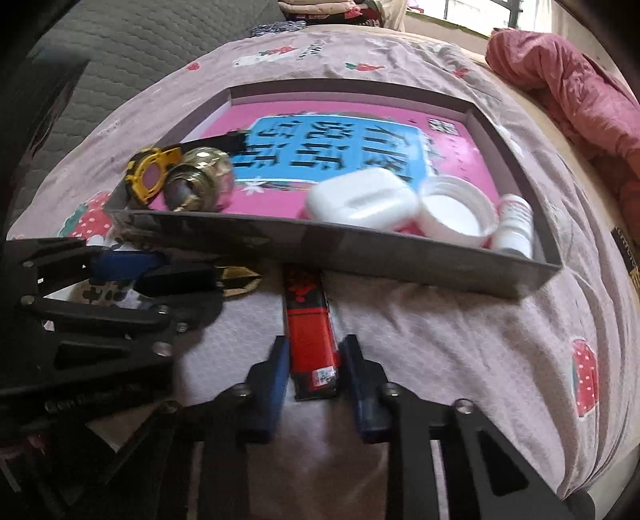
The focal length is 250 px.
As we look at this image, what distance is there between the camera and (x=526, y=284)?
0.319 ft

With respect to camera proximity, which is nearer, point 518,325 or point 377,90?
point 518,325

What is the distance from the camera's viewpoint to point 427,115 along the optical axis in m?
0.21

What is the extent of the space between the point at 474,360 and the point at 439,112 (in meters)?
0.26

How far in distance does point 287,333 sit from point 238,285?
0.04 metres

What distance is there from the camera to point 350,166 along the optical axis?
0.16 m

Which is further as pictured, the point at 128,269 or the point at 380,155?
the point at 380,155

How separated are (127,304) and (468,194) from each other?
0.23 meters

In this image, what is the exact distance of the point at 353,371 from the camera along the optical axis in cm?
9.0

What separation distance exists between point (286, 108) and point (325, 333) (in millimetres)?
246

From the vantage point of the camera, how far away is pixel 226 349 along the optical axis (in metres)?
0.12

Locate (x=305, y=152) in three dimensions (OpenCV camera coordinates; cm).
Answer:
(-1.0, -9.9, 17.3)

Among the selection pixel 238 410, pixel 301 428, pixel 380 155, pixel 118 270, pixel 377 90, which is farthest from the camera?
pixel 377 90

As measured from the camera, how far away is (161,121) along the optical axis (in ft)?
0.83

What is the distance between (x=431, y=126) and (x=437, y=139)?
0.03 meters

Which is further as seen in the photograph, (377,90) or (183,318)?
(377,90)

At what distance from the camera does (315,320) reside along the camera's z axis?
0.12m

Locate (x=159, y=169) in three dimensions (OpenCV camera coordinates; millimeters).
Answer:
(-131, -91, 158)

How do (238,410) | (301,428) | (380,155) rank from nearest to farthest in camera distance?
(238,410) < (301,428) < (380,155)

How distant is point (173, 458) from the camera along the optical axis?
0.05 meters

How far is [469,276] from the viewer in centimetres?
10.6

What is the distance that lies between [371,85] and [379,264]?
22.7cm

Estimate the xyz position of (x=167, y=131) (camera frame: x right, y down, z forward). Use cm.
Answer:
(-19.4, -19.1, 23.0)
